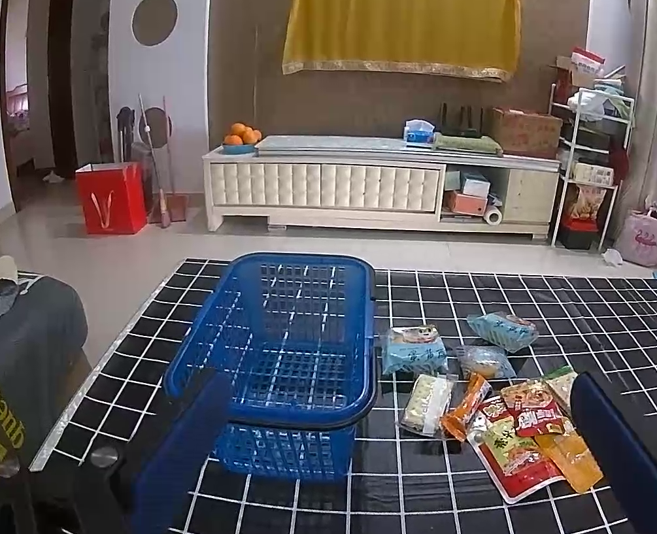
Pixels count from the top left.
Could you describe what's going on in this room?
An empty plastic basket stands on a surface covered in a black-and-white grid pattern, with a group of colourful wrapped packets beside it. Behind it is a living room with a long pale cabinet, a yellow cloth hanging on the wall and a white shelf rack. Dark gripper parts show at the lower edges of the view.
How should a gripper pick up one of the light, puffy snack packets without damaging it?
Pinch it gently by an edge or the sealed end so the packet isn't crushed or burst.
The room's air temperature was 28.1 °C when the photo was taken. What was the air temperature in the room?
28.1 °C
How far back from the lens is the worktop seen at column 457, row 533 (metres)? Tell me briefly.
The worktop seen at column 457, row 533 is at a depth of 0.30 m.
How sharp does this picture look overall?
Fairly clear but slightly soft
